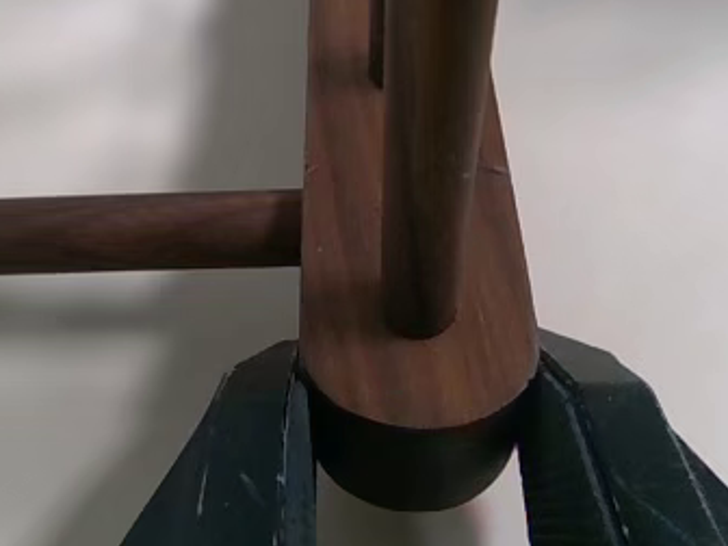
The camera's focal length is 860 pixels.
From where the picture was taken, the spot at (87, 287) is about 0.126 meters away.
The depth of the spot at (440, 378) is 0.082 meters.
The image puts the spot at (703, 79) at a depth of 0.167 meters.
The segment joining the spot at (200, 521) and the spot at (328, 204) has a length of 0.042 meters.
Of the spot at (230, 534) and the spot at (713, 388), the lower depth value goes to the spot at (230, 534).
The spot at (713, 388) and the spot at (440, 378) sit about 0.058 meters from each other.
